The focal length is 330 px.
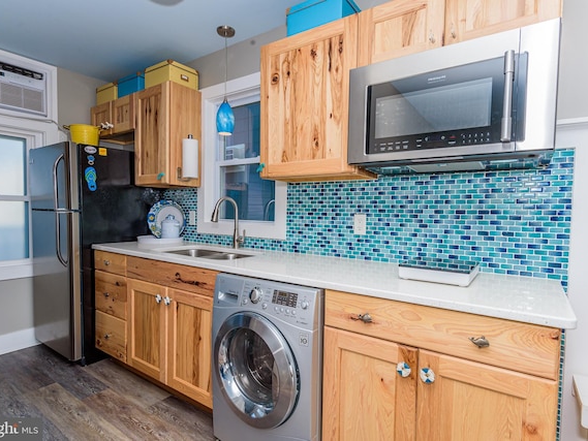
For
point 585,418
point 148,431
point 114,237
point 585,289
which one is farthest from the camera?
point 114,237

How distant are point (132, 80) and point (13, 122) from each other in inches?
40.3

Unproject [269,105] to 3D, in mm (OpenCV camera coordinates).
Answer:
(-141, -662, 1888)

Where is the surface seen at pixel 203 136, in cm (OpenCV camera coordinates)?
(-77, -71, 280)

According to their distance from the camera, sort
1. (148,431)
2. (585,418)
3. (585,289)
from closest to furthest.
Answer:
(585,418) < (585,289) < (148,431)

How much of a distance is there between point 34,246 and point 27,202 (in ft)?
1.43

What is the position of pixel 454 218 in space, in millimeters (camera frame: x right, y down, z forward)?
(815, -10, 1637)

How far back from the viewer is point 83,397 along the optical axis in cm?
211

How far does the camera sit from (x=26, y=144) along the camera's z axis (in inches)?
117

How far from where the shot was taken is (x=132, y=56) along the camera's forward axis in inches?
110

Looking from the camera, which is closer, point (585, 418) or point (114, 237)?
point (585, 418)

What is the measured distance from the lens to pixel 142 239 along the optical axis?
2603 millimetres

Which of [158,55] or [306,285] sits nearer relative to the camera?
[306,285]

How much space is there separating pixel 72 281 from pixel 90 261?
0.18 m

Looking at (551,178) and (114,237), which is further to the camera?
(114,237)

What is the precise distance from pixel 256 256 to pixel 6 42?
8.63ft

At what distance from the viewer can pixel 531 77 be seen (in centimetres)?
113

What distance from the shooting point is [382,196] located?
1.87 metres

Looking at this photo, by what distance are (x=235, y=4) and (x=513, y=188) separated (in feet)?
6.34

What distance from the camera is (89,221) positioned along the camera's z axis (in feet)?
8.40

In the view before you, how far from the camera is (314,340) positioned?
136 centimetres

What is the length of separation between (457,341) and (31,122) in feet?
11.7

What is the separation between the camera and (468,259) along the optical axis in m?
1.59
